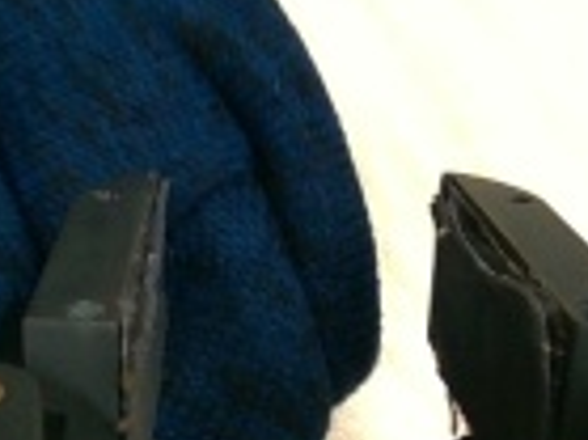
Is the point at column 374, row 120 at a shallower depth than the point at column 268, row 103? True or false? False
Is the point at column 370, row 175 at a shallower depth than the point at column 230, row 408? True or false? False
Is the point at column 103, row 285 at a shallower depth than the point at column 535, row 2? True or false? True
